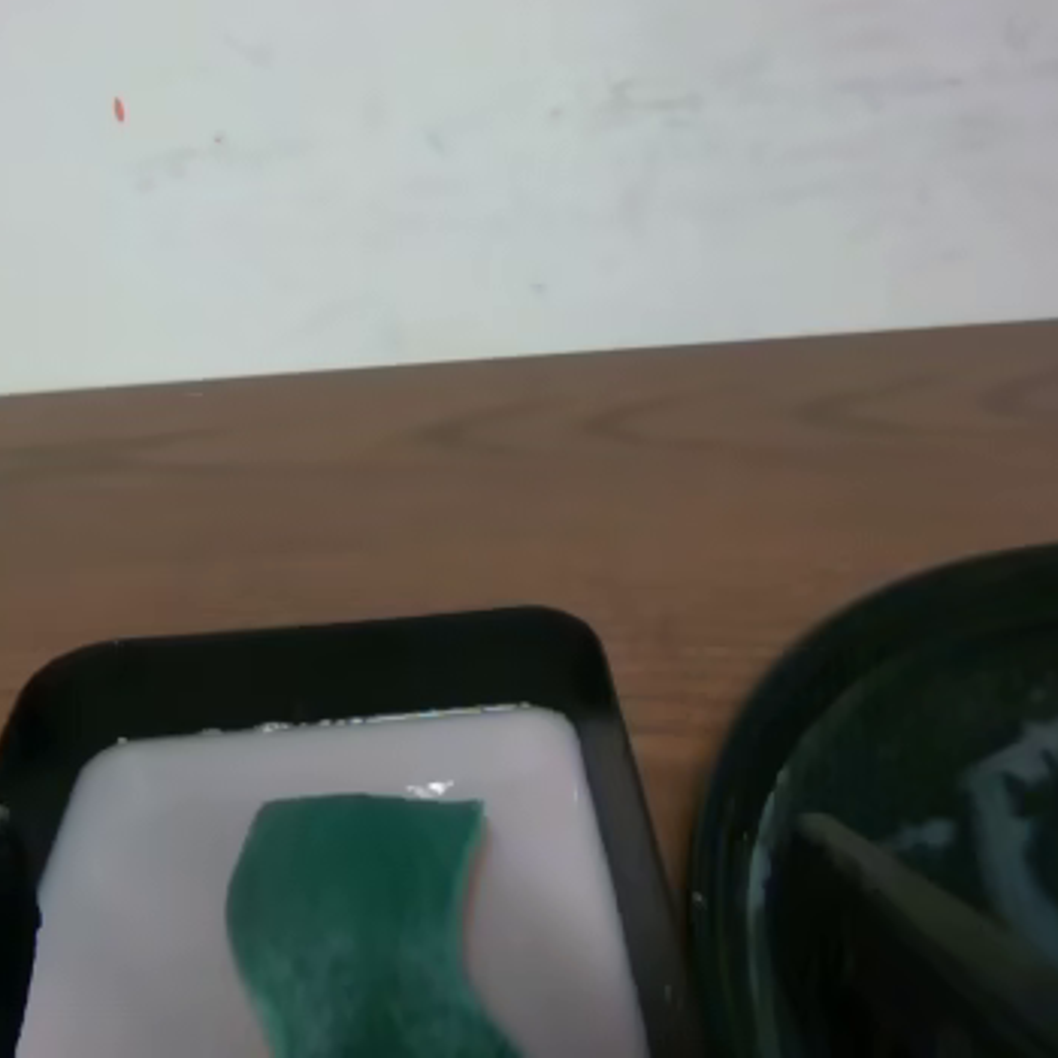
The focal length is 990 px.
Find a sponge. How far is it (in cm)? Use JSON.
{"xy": [367, 914], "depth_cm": 24.5}
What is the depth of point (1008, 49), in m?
0.510
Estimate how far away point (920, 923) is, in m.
0.070
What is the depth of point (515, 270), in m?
0.578
